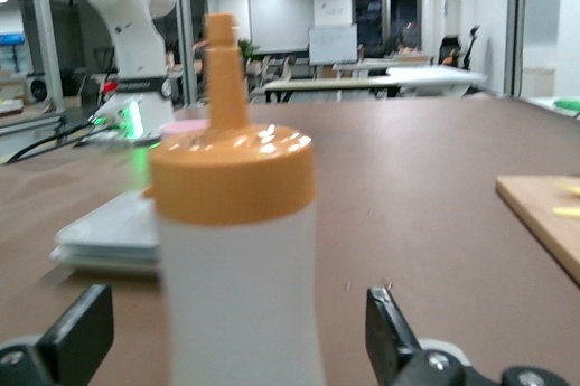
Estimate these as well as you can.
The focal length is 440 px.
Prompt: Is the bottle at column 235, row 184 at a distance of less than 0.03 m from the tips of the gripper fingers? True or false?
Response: False

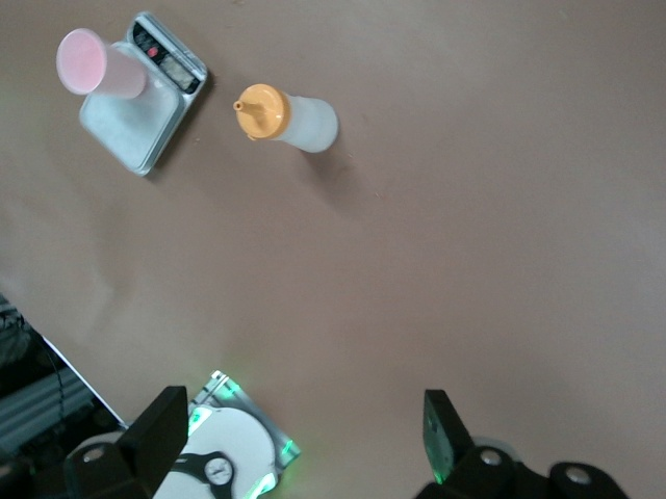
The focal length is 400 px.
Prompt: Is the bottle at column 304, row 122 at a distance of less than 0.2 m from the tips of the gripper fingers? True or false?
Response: False

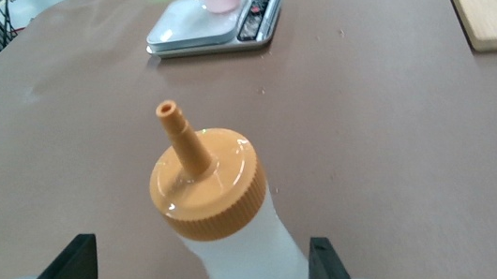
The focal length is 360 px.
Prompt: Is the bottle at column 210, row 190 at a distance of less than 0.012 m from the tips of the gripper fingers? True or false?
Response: False

